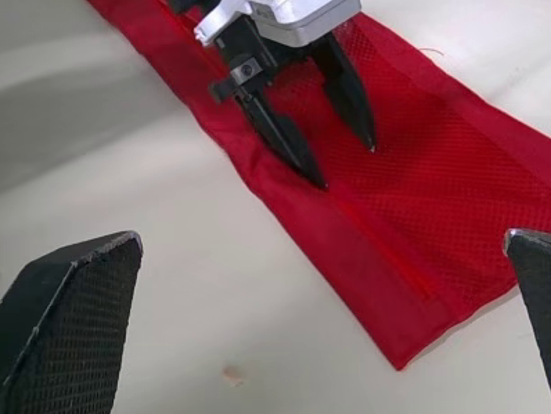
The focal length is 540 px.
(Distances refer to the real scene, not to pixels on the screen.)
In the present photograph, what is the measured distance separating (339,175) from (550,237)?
0.766ft

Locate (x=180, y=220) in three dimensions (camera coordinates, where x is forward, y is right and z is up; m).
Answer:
(0.308, -0.055, -0.008)

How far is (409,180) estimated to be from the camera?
0.325 meters

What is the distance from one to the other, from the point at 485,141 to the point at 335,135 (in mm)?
96

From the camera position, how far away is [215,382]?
0.250m

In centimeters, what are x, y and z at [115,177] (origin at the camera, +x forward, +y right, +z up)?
(32.7, -9.8, 1.8)

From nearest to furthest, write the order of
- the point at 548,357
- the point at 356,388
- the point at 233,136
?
the point at 548,357, the point at 356,388, the point at 233,136

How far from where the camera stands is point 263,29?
0.267m

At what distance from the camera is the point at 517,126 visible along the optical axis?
35.8cm

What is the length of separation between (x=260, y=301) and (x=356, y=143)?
0.126m

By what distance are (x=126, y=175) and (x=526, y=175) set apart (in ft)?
0.805

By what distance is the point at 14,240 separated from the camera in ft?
0.972

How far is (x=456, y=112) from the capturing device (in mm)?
365

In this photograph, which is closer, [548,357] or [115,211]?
[548,357]

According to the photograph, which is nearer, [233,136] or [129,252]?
[129,252]

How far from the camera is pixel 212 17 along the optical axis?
28.3 centimetres

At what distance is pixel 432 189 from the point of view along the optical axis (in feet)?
1.056

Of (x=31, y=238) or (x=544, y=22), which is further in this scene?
(x=544, y=22)

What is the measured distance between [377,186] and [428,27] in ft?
0.605

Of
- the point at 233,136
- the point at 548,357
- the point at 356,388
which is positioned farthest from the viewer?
the point at 233,136

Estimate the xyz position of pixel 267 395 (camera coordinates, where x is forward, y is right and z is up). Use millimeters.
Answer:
(247, -4, -87)

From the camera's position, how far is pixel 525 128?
35.8cm

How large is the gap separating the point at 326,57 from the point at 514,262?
257 millimetres
